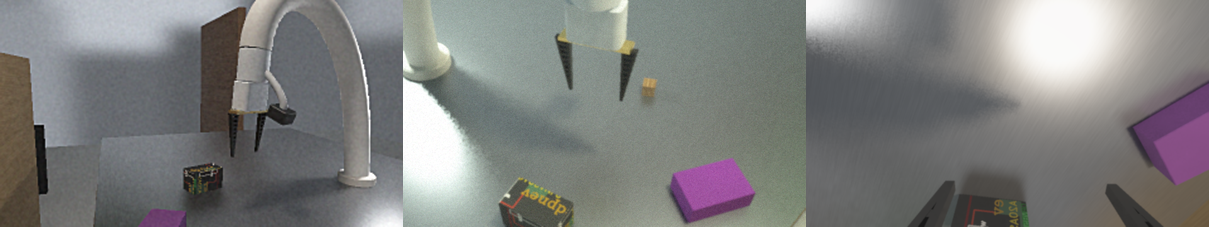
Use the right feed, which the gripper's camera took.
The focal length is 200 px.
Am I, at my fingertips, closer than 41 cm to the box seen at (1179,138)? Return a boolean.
True
